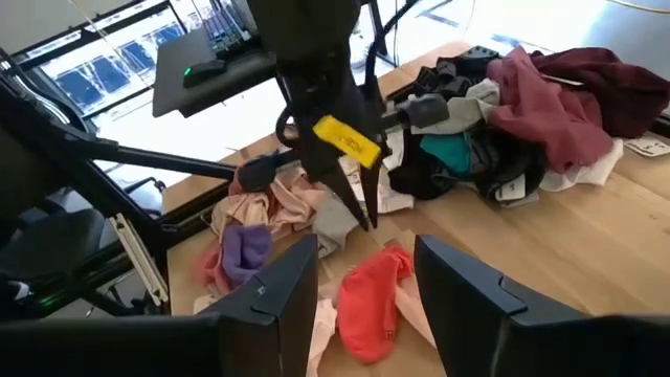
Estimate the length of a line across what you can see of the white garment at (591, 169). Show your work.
Actual size: about 10.8 cm
Endpoints: (547, 191), (622, 155)
Size in the image = sqrt((622 - 547)^2 + (191 - 155)^2) = 83 px
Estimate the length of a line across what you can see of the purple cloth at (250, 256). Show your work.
Actual size: about 6.3 cm
Endpoints: (223, 256), (268, 256)
Size in the image = 268 - 223 = 45 px
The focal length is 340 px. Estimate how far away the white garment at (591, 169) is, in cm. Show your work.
Distance = focal length * actual size / size in the image = 340 * 10.8 / 83 = 44.2 cm
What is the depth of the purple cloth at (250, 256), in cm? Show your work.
Distance = focal length * actual size / size in the image = 340 * 6.3 / 45 = 47.6 cm
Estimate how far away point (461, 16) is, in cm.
282.1
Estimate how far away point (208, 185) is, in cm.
66.2
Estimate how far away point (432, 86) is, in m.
0.556
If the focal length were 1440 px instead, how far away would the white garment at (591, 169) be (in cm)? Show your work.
Distance = focal length * actual size / size in the image = 1440 * 10.8 / 83 = 187.4 cm
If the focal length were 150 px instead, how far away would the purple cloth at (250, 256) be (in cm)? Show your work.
Distance = focal length * actual size / size in the image = 150 * 6.3 / 45 = 21.0 cm
